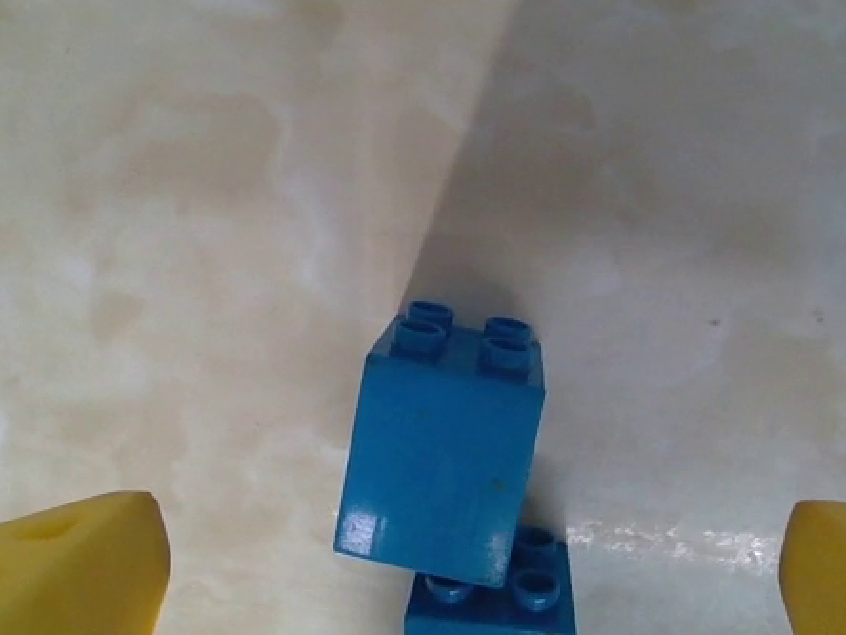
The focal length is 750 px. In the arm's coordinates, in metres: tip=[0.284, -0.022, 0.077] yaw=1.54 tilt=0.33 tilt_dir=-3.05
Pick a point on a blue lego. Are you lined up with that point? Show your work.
Blue lego: pixel (452, 393)
Where the gripper would land: (481, 433)
Offset right in the picture ≈ -0.005 m
Offset up in the picture ≈ 0.007 m
Picture right, in the arm's axes = (cos(yaw), sin(yaw)) = (cos(1.54), sin(1.54)) = (0.031, 1.000)
Picture up, in the arm's axes = (-sin(yaw), cos(yaw)) = (-1.000, 0.031)
Move = offset right × picture right + offset up × picture up = -0.005 × (0.031, 1.000) + 0.007 × (-1.000, 0.031) = (-0.007, -0.005) m
Goal = tip + move = (0.284, -0.022) + (-0.007, -0.005) = (0.277, -0.027) m
Distance to move = √((-0.007)² + (-0.005)²) = 0.009 m
Lined up (within 0.02 m)? 0.009 < 0.02, so yes
